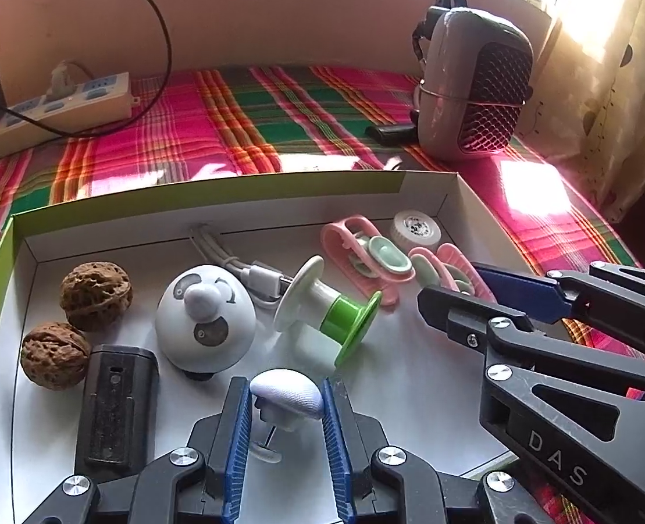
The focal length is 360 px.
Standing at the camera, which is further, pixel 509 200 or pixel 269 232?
pixel 509 200

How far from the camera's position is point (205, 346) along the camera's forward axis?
120 millimetres

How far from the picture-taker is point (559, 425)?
6.3cm

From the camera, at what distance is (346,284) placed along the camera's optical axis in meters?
0.172

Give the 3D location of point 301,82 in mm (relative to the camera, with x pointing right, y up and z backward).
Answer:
(-19, 202, -368)

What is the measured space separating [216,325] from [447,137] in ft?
0.741

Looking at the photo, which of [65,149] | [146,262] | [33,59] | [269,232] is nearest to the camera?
[146,262]

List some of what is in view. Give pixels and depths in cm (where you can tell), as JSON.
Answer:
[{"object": "white cable", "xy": [239, 265]}, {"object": "smooth white dome toy", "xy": [205, 323], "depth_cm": 12.2}, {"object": "shallow white cardboard tray", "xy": [21, 274], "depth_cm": 12.5}, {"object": "white-and-green spool", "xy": [326, 312], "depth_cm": 13.0}, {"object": "black rectangular block", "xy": [118, 410], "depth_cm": 9.3}, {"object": "white dome-shaped cap", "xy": [288, 393], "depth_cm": 10.3}]

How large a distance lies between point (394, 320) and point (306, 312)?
0.164 ft

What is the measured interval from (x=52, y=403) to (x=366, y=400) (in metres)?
0.128

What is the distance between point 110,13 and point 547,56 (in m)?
0.702

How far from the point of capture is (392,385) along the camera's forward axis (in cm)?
14.1

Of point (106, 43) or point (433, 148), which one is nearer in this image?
point (433, 148)

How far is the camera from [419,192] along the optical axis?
0.656ft

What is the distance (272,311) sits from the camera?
0.155m

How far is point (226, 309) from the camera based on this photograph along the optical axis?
12.5cm

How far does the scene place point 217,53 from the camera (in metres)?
0.365

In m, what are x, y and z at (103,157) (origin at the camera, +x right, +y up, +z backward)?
(-0.156, 0.080, -0.219)
